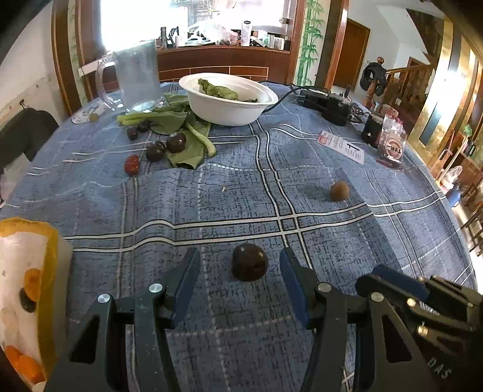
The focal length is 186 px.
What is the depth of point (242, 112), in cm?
22.3
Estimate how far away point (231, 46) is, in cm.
65.0
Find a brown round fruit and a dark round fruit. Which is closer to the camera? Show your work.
Brown round fruit: at (339, 190), depth ≈ 17.7 cm
Dark round fruit: at (249, 262), depth ≈ 12.4 cm
Depths: 12.4 < 17.7
Closer to the camera: dark round fruit
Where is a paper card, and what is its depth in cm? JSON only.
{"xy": [341, 146], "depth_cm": 26.1}
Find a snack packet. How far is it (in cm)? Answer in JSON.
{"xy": [391, 144], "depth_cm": 23.7}
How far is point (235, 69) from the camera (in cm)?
75.4
